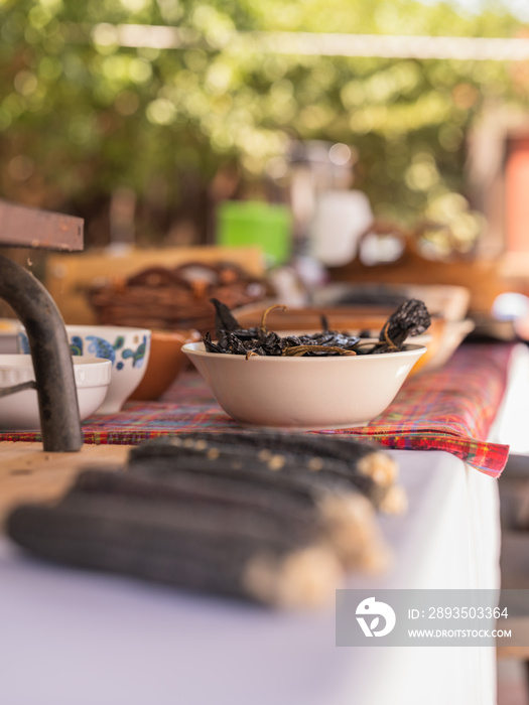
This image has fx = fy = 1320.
Input: Let me check the distance from the white ceramic bowl at (303, 387) to the blue floral patterned bowl at (114, 350). [meters] Roughly is fine.
Output: They're about 0.2 m apart.
Input: Let me check the distance from the pile of dried chilies at (313, 342) to the blurred white jar at (339, 226). [meters] Roughly is fine.
Output: They're about 2.1 m apart.
Input: What size is the pile of dried chilies at (313, 342) along its longest edge in meters? Roughly is fine.
Output: Roughly 0.2 m.
Input: Next: overall length of the blurred white jar at (339, 226). [meters] Roughly is fine.
Output: I make the blurred white jar at (339, 226) about 0.2 m.
Input: Which has the larger distance to the camera, the blurred white jar at (339, 226) or the blue floral patterned bowl at (114, 350)?
Output: The blurred white jar lies farther out.
